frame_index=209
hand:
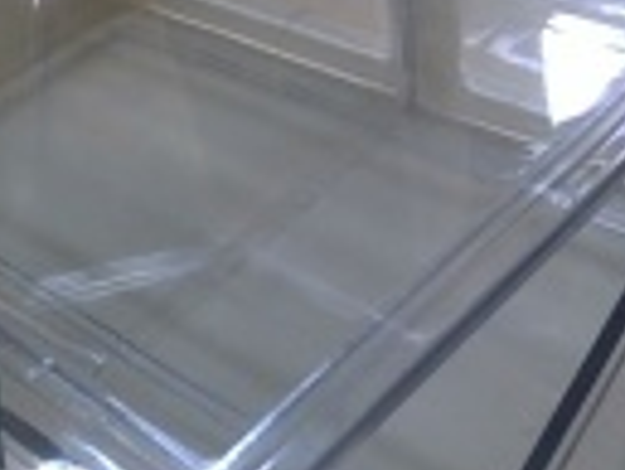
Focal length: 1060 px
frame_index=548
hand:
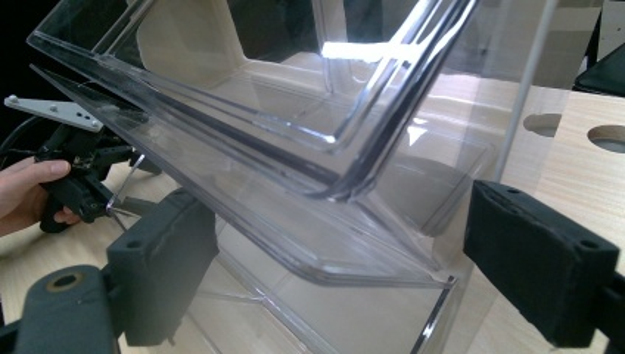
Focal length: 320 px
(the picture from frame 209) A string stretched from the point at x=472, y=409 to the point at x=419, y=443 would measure 15 mm.
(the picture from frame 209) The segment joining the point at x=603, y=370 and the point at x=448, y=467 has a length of 115 mm.
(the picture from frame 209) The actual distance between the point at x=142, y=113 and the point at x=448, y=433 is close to 146 mm.
